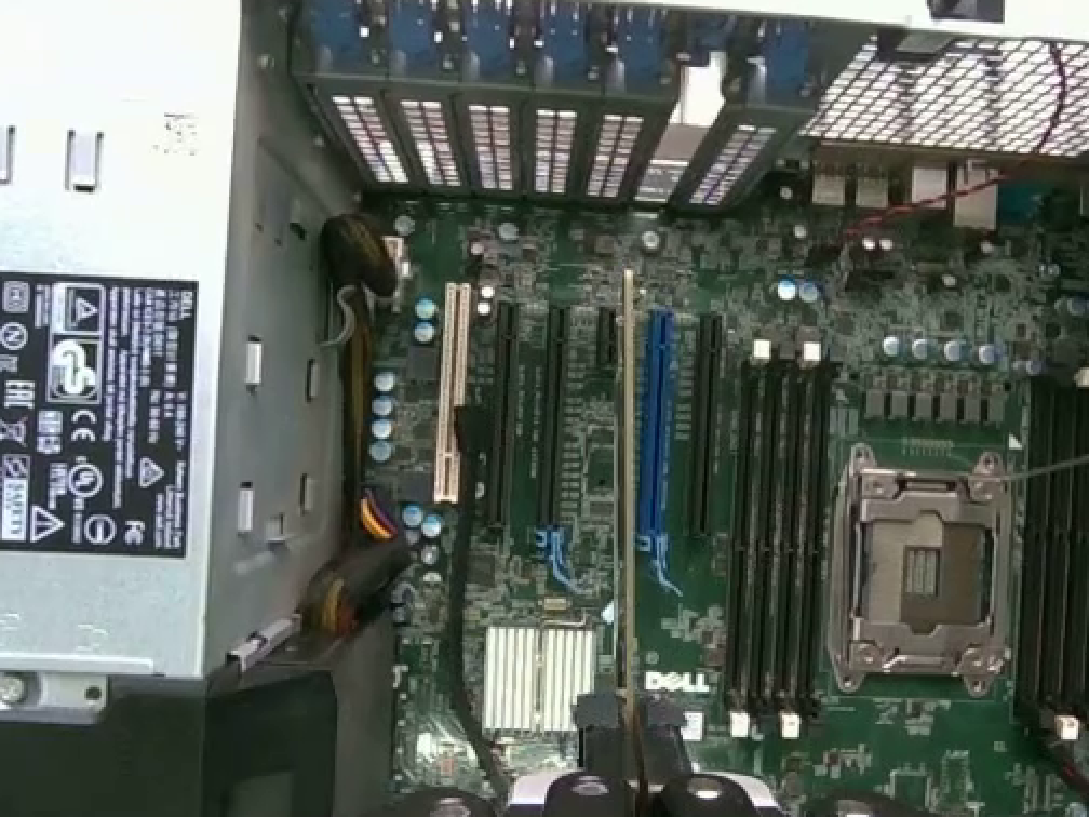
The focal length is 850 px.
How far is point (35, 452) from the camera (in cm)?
19.5
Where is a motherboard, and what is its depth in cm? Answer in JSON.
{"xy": [869, 604], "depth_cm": 35.2}
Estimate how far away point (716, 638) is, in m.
0.351
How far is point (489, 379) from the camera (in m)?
0.347
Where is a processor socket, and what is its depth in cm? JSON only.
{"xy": [921, 539], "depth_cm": 35.3}
